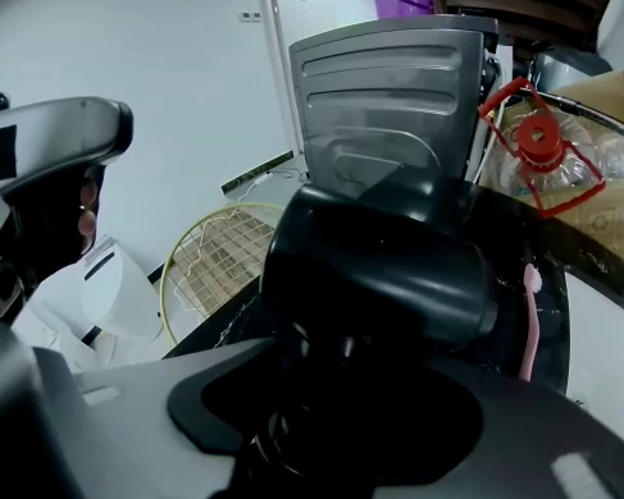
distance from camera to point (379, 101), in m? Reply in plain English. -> It's 0.376 meters away.
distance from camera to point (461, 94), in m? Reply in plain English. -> It's 0.250 meters away.
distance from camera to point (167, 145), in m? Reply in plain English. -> It's 1.213 meters away.
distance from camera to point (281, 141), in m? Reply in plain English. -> It's 1.932 meters away.
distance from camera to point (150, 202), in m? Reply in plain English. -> It's 1.284 meters away.
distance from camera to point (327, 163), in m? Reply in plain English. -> It's 0.615 meters away.
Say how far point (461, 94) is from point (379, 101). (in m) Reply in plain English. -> ~0.186 meters
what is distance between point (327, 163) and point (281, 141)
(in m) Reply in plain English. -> 1.630 meters
